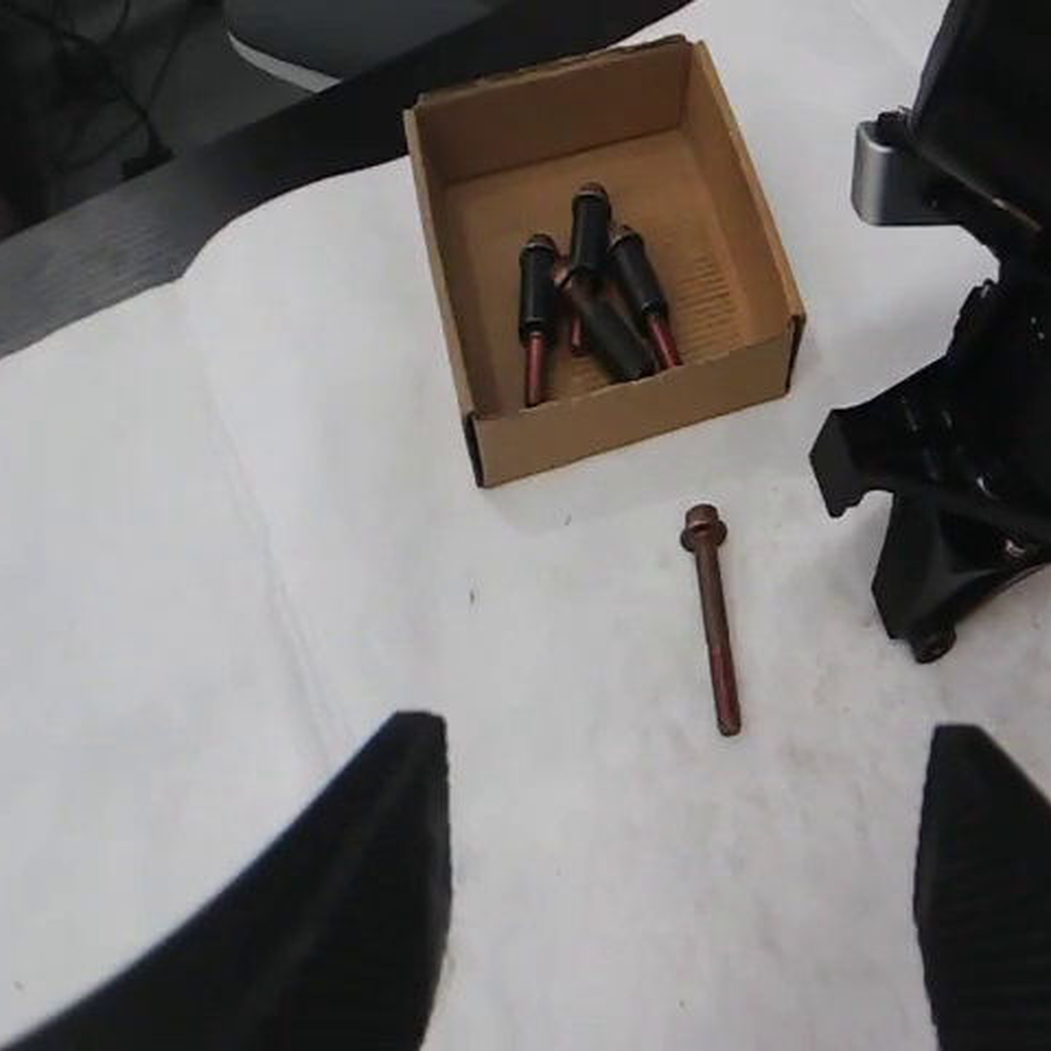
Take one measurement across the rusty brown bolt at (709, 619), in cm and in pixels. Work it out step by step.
Real span ≈ 8.0 cm
Edges: (700, 504), (718, 729)
Span in the image = √((718 − 700)² + (729 − 504)²) = 226 px
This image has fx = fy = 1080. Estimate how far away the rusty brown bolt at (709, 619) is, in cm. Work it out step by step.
Distance from the camera = focal length × real span / span in the image = 1080 × 8.0 / 226 = 38.2 cm
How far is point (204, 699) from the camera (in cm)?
37.6
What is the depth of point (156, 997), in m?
0.07
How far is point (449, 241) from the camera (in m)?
0.45
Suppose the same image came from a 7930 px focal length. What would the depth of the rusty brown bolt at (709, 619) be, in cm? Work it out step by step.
Distance from the camera = focal length × real span / span in the image = 7930 × 8.0 / 226 = 280.7 cm
